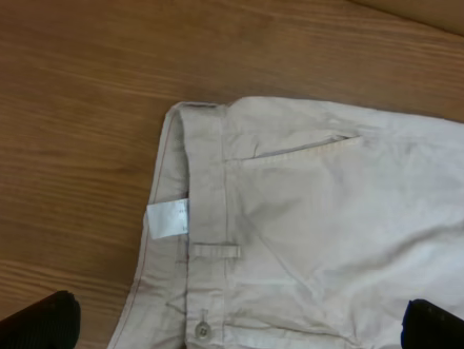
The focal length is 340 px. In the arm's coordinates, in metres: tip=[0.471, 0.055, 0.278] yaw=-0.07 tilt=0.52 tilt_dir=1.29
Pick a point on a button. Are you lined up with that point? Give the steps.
Button: at (203, 330)
Where the gripper would land: (211, 235)
Error right in the picture ≈ -0.007 m
Error up in the picture ≈ -0.104 m
Picture right, in the arm's axes = (cos(yaw), sin(yaw)) = (cos(-0.07), sin(-0.07)) = (0.998, -0.070)
Picture up, in the arm's axes = (-sin(yaw), cos(yaw)) = (0.070, 0.998)
Move = error right × picture right + error up × picture up = -0.007 × (0.998, -0.070) + (-0.104) × (0.070, 0.998) = (-0.014, -0.103) m
Target = tip + move = (0.471, 0.055) + (-0.014, -0.103) = (0.457, -0.048) m
Length of the move = √((-0.014)² + (-0.103)²) = 0.104 m
Lined up (within 0.02 m)? 0.104 ≥ 0.02, so no
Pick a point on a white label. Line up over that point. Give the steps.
White label: at (168, 214)
Where the gripper would land: (211, 235)
Error right in the picture ≈ -0.046 m
Error up in the picture ≈ 0.023 m
Picture right, in the arm's axes = (cos(yaw), sin(yaw)) = (cos(-0.07), sin(-0.07)) = (0.998, -0.070)
Picture up, in the arm's axes = (-sin(yaw), cos(yaw)) = (0.070, 0.998)
Move = error right × picture right + error up × picture up = -0.046 × (0.998, -0.070) + 0.023 × (0.070, 0.998) = (-0.044, 0.026) m
Target = tip + move = (0.471, 0.055) + (-0.044, 0.026) = (0.427, 0.081) m
Length of the move = √((-0.044)² + 0.026²) = 0.051 m
Lined up to begin with (within 0.02 m)? 0.051 ≥ 0.02, so no
